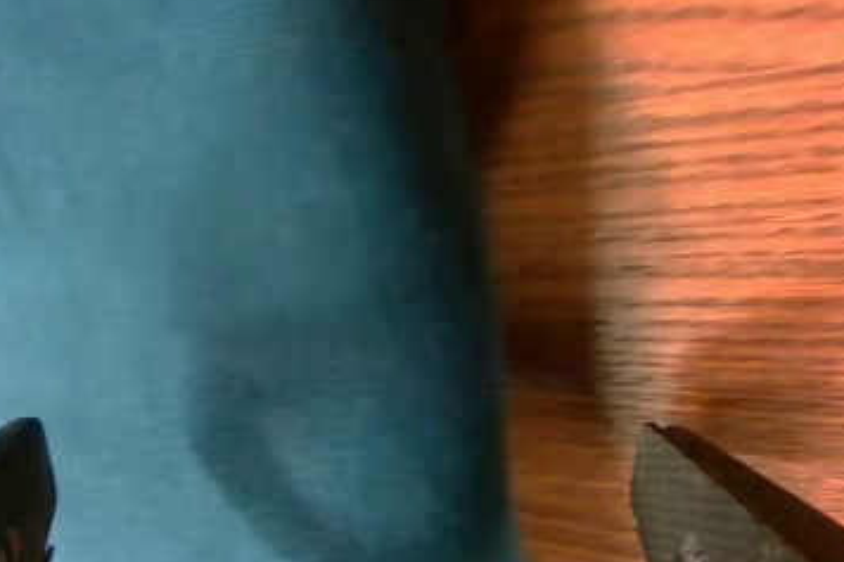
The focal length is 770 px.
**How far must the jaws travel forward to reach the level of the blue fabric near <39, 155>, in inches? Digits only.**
1.5

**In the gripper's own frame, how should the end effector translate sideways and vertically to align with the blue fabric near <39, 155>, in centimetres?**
5.0 to the left, then 2.5 up

